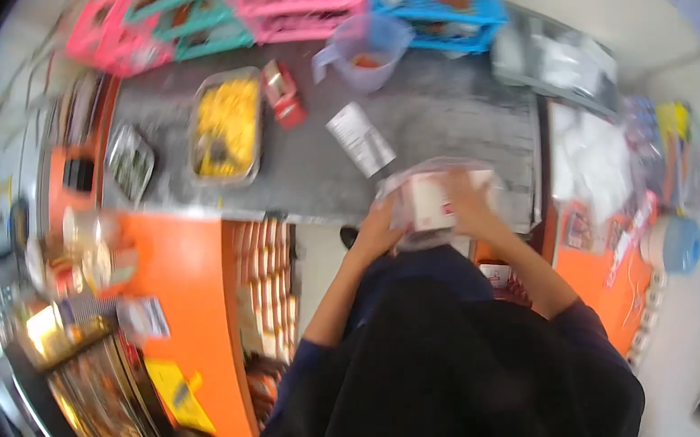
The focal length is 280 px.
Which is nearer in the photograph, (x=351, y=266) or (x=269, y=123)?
(x=351, y=266)

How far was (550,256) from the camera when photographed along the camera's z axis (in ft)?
2.154

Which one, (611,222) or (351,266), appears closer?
(351,266)

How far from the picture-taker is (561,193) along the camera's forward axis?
608 millimetres

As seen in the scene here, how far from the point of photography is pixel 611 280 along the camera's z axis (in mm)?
622

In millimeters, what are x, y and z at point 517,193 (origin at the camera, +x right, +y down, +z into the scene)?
(450, -71, 644)

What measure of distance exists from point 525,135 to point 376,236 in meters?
0.529

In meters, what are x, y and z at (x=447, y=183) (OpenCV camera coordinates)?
(0.185, -0.069, 0.504)

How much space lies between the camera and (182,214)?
0.730 metres

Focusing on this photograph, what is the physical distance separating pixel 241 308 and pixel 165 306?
294 millimetres

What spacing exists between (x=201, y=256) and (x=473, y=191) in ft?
2.433

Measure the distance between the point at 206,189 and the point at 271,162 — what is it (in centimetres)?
21.2

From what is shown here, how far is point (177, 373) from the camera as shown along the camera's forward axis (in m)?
0.768

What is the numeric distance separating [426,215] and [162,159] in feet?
2.540

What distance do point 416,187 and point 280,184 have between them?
0.367m

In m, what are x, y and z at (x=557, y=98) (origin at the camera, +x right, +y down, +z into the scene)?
(0.582, -0.353, 0.566)

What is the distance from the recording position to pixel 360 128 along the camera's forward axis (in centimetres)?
66.3

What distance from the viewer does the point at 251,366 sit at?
1171 millimetres

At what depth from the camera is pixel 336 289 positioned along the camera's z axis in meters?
0.440

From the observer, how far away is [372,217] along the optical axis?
507 millimetres
